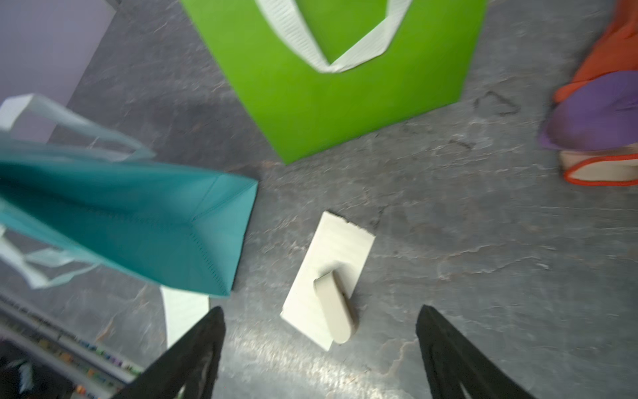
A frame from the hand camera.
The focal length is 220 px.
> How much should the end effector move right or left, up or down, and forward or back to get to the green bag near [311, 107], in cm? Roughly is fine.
left: 1 / up: 6 / forward: 20
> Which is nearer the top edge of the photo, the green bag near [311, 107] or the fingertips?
the green bag near [311, 107]
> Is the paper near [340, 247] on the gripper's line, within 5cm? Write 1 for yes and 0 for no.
0
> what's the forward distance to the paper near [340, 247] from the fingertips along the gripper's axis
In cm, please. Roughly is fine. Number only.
16
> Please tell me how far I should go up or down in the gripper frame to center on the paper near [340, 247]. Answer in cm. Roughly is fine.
down: 9
